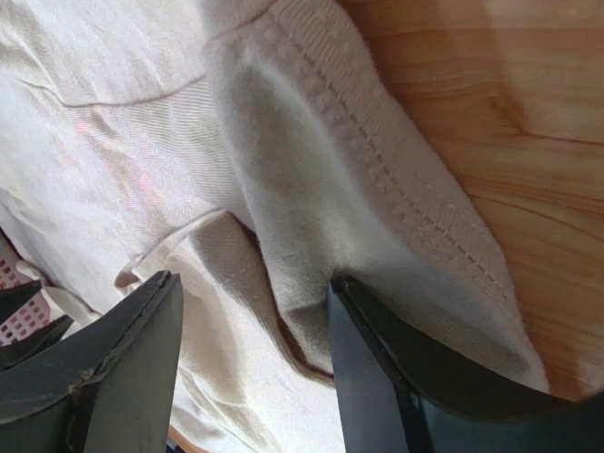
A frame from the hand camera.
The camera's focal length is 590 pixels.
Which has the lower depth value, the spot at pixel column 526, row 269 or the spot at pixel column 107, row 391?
The spot at pixel column 107, row 391.
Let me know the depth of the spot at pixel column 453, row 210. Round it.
Around 10 centimetres.
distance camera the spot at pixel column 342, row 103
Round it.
Around 10 centimetres.
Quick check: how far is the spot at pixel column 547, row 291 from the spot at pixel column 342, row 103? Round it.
Around 5 centimetres.
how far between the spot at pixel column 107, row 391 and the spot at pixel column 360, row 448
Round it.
Around 5 centimetres.
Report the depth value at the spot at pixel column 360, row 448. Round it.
Around 11 centimetres.
